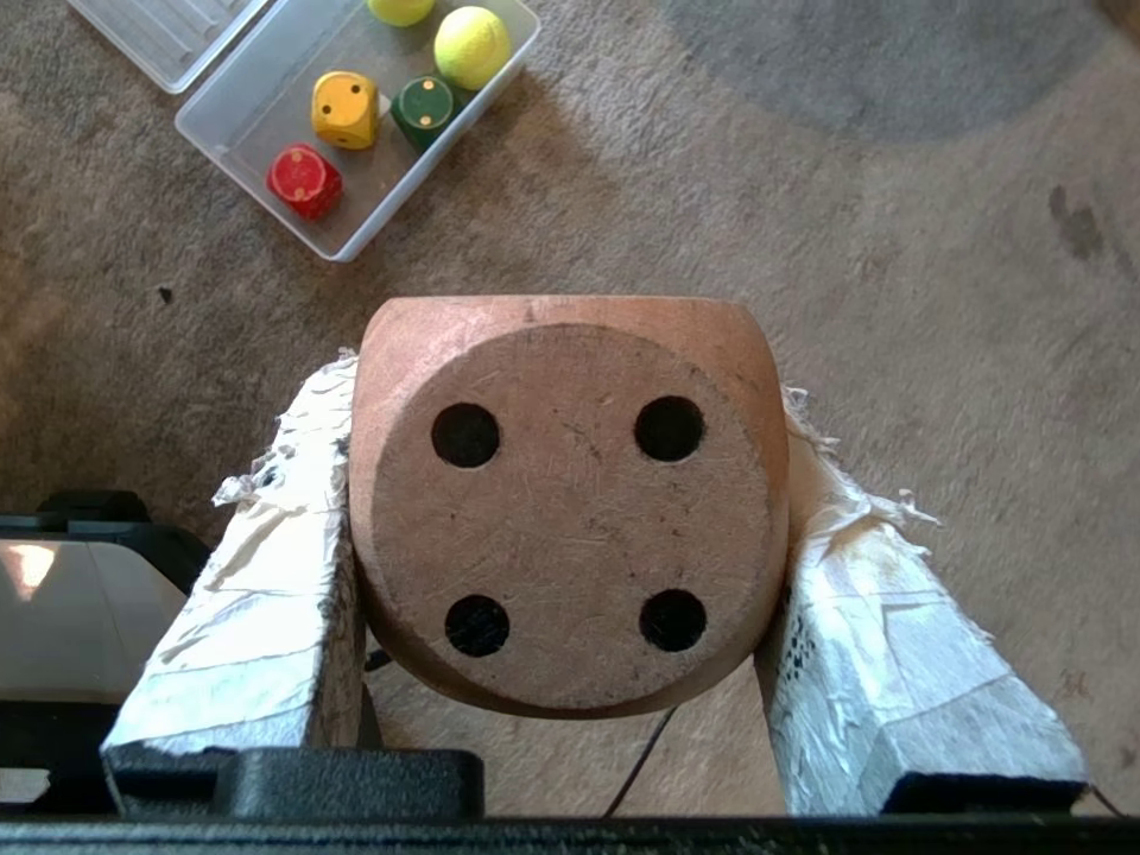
Query: Quick check: is the red die located at (304, 179) more than 0.95 inches wide? Return JSON.
Result: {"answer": true}
Query: Based on the photo, is the green die located at (425, 108) narrow enough to grip with fingers that open to 2.8 inches? Return JSON.
Result: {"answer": true}
Query: Please state how far the yellow die located at (346, 111) has to travel left/right, up/down and forward/back, in directions relative to the camera, to get to the red die located at (304, 179). (Unit: inches) Count left and up and forward as positive. Return JSON.
Result: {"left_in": 1.4, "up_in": -2.3, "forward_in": 0.0}
Query: Does the yellow die located at (346, 111) measure under 1 inch across? Return JSON.
Result: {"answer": false}
